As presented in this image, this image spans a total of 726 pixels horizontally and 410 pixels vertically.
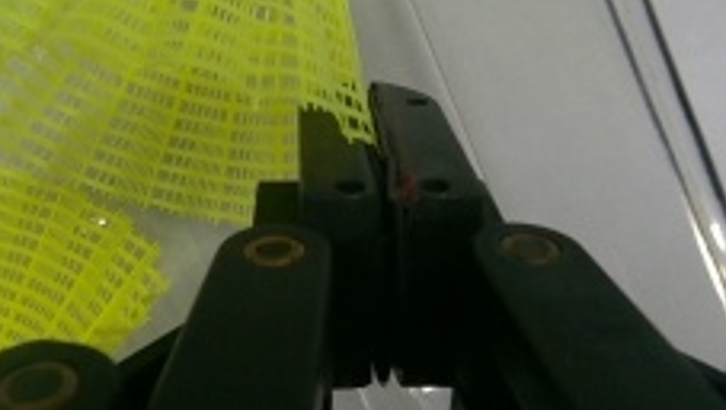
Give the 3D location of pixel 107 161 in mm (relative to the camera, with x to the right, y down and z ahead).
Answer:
(-43, -7, 115)

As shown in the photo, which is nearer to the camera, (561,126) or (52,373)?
(52,373)

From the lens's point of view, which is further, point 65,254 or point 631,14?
point 631,14

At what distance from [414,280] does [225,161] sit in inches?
1.72

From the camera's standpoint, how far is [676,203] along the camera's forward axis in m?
0.15

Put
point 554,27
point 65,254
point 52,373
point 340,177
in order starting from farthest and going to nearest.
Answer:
point 554,27 → point 65,254 → point 340,177 → point 52,373

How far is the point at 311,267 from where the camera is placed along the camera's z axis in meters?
0.08

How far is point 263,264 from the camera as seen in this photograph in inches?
3.00

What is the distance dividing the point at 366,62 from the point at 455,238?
65 millimetres

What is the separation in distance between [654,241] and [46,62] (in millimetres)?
123

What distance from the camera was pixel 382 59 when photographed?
0.14 m

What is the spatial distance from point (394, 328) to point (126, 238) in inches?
2.37

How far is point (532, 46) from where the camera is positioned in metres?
0.14

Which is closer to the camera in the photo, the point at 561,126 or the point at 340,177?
the point at 340,177

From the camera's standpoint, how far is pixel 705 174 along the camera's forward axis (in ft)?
0.49

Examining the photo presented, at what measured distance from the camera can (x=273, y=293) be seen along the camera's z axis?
0.07 metres

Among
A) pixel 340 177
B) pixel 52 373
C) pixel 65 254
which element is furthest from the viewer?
pixel 65 254

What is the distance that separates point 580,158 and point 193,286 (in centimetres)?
8.3

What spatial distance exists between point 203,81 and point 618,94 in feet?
0.29

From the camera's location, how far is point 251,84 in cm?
10.4

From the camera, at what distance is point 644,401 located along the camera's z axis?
0.191ft

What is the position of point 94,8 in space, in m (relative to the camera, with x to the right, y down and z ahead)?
(-0.039, -0.029, 0.099)

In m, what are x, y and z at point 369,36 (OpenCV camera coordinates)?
(0.001, -0.034, 0.139)
